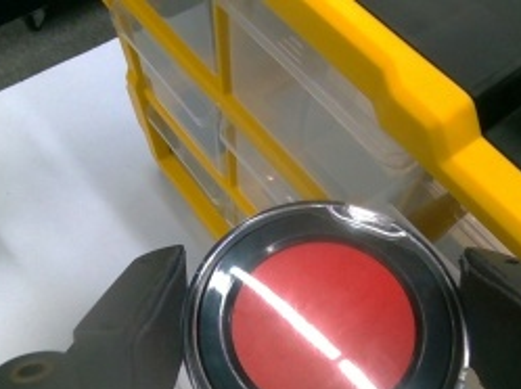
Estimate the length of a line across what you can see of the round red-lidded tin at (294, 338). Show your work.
Actual size: about 5.3 cm
Opposite edges: (185, 338), (465, 338)
Apparent size = 465 - 185 = 280 px
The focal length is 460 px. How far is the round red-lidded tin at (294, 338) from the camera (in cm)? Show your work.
Depth = focal length * actual size / apparent size = 460 * 5.3 / 280 = 8.7 cm
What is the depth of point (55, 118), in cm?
49.8
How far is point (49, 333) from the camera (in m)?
0.402
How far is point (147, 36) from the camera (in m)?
0.284
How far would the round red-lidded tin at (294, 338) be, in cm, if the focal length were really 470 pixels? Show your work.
Depth = focal length * actual size / apparent size = 470 * 5.3 / 280 = 8.9 cm
